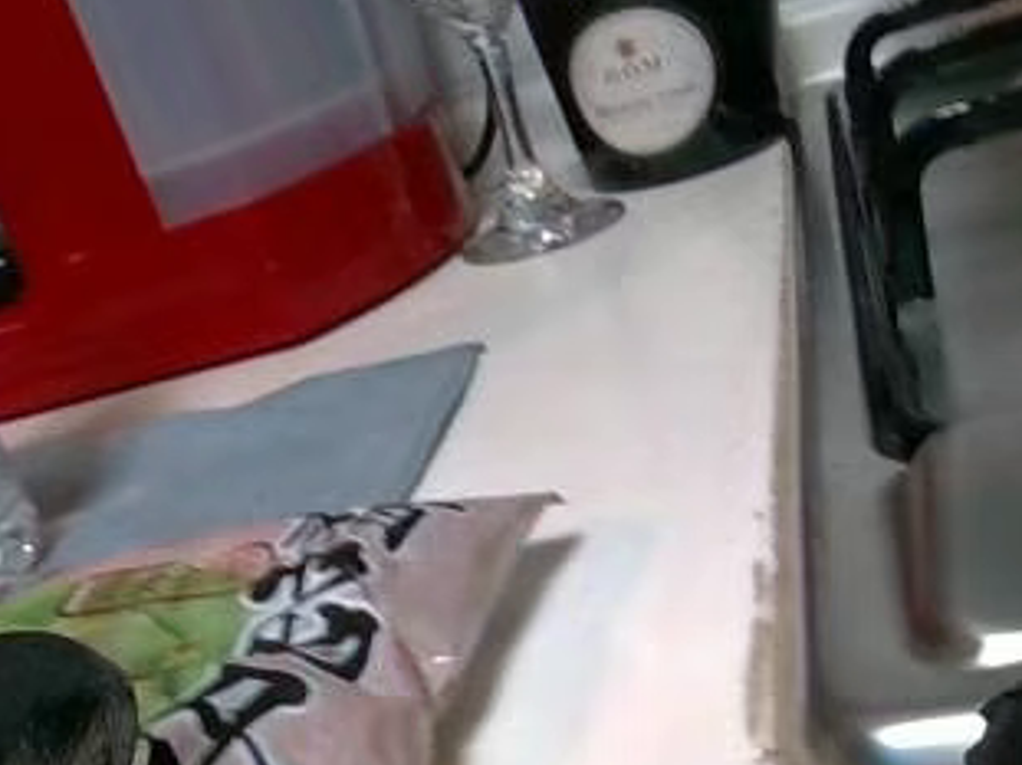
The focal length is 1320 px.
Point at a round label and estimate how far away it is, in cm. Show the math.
Location: (642, 64)
Endpoints: (570, 80), (714, 80)
Size in the image = 714 - 570 = 144 px
True size ≈ 5.3 cm
Depth = focal length * true size / size in the image = 1320 * 5.3 / 144 = 48.6 cm
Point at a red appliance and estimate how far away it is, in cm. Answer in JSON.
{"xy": [152, 1], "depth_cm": 42.4}
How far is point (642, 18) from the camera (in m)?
0.466
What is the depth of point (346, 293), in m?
0.465
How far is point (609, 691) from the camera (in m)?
0.199
